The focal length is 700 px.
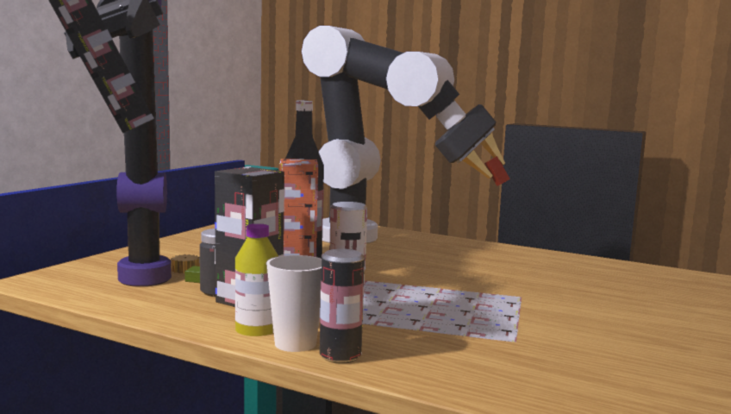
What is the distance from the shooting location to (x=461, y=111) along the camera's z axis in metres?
1.353

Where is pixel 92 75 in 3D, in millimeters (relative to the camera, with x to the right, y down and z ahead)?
(-290, -140, 746)

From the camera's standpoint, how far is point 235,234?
1.036 m

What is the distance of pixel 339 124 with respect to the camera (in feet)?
4.770

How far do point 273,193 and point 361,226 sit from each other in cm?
23.6

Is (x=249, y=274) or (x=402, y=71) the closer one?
(x=249, y=274)

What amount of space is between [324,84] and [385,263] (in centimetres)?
40.0

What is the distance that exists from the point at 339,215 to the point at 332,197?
0.878ft

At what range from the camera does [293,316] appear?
882mm

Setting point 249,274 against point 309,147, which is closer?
point 249,274

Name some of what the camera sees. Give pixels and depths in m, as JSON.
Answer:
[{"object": "cup", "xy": [295, 301], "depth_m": 0.877}, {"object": "can", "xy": [341, 305], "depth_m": 0.847}, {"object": "block", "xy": [496, 171], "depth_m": 1.370}]

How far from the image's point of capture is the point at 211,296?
110.4 cm

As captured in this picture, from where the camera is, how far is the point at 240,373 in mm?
888

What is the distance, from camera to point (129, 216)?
1140 millimetres

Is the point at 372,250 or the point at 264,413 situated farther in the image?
the point at 264,413

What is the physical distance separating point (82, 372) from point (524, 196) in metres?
1.911

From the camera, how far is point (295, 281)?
869 millimetres

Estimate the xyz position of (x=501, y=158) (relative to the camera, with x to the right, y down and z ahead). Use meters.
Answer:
(0.267, -0.096, 1.384)
